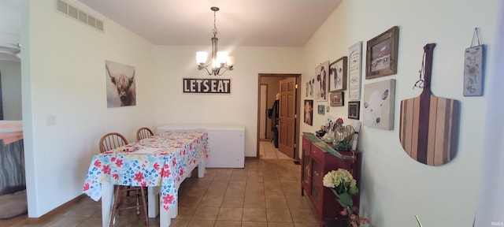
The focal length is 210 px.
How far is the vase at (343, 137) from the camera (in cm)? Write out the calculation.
Edge pixels: (343, 125), (343, 151)
True size ≈ 26.5 cm
Size in the image = 151 − 125 = 26 px
Depth = focal length × true size / size in the image = 210 × 26.5 / 26 = 214.0 cm
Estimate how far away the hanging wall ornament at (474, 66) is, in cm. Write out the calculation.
Edge pixels: (475, 27), (473, 96)
True size ≈ 32.8 cm
Size in the image = √((475 − 473)² + (96 − 27)²) = 69 px
Depth = focal length × true size / size in the image = 210 × 32.8 / 69 = 99.8 cm
